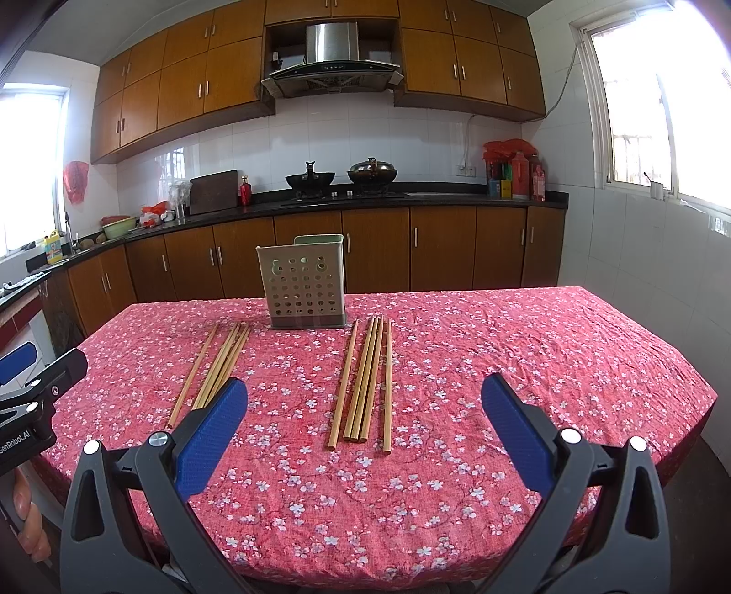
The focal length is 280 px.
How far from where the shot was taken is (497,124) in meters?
1.835

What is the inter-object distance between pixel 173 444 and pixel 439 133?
7.561 feet

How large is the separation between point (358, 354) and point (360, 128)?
1.939 meters

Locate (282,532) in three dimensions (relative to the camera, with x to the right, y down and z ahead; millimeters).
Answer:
(-64, 180, 152)

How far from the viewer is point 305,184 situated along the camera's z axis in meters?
1.590

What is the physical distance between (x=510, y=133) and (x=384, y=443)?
8.293 ft

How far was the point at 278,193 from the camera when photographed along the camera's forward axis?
1925mm

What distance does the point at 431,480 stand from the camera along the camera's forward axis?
20.1 centimetres

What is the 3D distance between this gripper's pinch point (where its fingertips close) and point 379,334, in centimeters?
30.3

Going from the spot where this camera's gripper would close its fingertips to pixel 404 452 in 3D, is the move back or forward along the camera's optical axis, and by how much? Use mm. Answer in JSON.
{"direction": "forward", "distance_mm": 103}

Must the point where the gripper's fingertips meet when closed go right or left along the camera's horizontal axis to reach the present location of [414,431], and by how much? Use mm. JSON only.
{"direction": "right", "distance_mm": 48}

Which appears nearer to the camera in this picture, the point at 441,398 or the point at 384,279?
the point at 441,398

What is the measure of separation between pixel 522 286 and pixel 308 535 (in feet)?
6.484

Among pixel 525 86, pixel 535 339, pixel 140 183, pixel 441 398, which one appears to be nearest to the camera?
pixel 441 398

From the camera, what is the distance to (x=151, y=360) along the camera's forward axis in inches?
14.05

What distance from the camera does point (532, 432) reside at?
0.068 m

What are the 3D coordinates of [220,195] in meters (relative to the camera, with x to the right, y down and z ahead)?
(-1.087, -0.762, 1.830)

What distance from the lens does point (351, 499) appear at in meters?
0.187

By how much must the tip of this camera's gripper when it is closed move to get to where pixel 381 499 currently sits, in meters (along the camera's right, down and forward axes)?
(0.012, 0.128, 0.057)

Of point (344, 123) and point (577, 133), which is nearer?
point (577, 133)

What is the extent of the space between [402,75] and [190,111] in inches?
56.10

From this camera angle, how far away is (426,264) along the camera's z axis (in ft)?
5.399

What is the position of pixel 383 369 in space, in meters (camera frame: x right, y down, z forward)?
(0.023, 0.093, 0.355)

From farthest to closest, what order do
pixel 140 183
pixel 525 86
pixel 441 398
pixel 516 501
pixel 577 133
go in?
pixel 140 183, pixel 525 86, pixel 577 133, pixel 441 398, pixel 516 501

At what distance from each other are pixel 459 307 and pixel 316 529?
450 millimetres

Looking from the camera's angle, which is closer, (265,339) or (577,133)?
(265,339)

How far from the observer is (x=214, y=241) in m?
1.472
